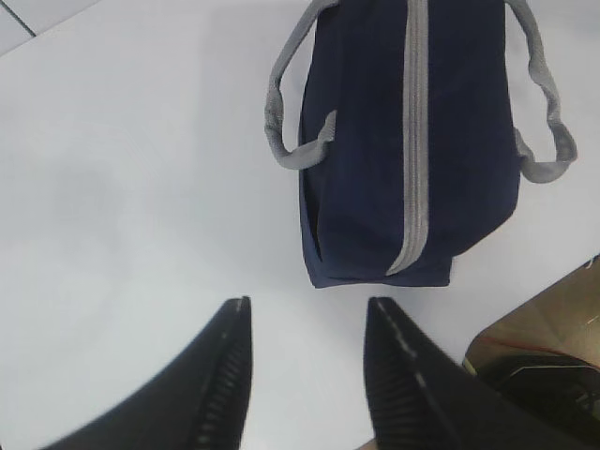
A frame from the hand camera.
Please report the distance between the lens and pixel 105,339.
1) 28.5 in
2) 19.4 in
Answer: 2)
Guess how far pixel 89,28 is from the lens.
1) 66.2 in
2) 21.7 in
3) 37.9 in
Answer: 2)
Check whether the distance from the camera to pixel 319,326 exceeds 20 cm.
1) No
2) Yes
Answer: 2)
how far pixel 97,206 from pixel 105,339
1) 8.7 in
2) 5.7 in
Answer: 2)
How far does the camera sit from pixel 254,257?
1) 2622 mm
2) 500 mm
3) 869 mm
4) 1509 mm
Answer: 2)
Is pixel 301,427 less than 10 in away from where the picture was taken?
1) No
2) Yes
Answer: 1)
